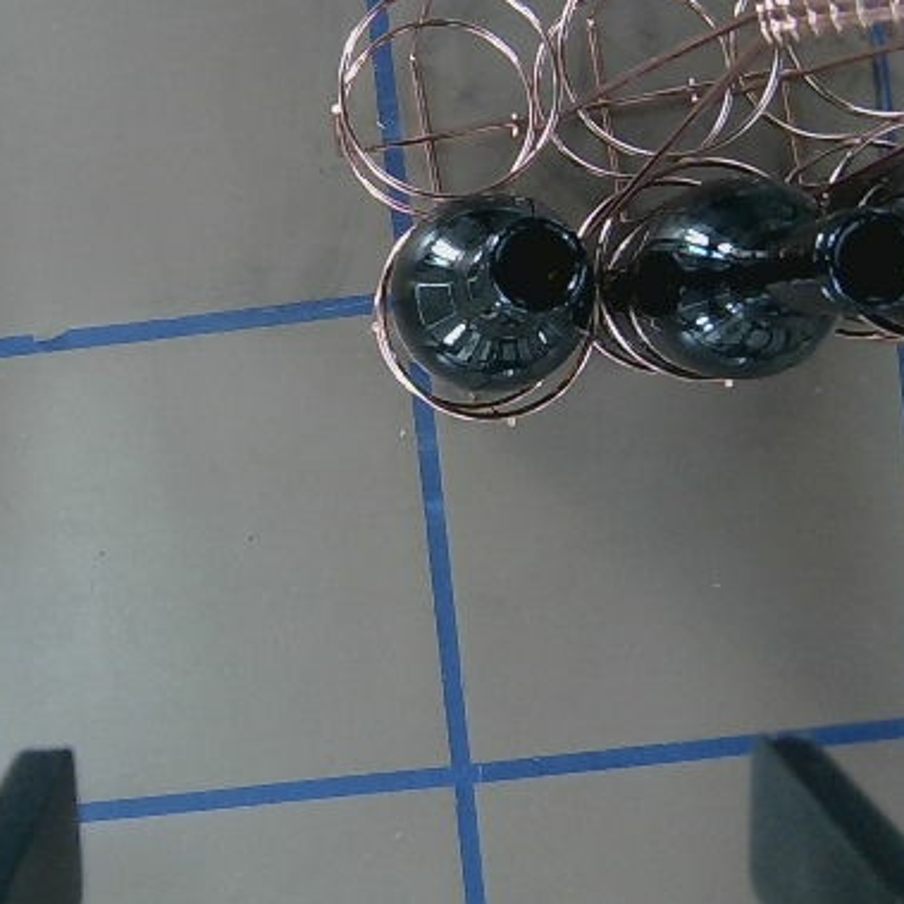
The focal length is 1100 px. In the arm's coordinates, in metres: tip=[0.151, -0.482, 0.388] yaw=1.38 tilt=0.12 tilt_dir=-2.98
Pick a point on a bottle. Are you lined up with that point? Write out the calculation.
Bottle: at (492, 285)
Spot straight below the gripper: (386, 492)
Gap right in the image ≈ 0.028 m
Gap up in the image ≈ 0.081 m
Image right, in the arm's axes = (cos(yaw), sin(yaw)) = (cos(1.38), sin(1.38)) = (0.190, 0.982)
Image up, in the arm's axes = (-sin(yaw), cos(yaw)) = (-0.982, 0.190)
Move = gap right · image right + gap up · image up = 0.028 · (0.190, 0.982) + 0.081 · (-0.982, 0.190) = (-0.074, 0.043) m
New position = tip + move = (0.151, -0.482) + (-0.074, 0.043) = (0.077, -0.439) m
Length of the move = √((-0.074)² + 0.043²) = 0.086 m
Lined up (within 0.02 m)? 0.086 ≥ 0.02, so no
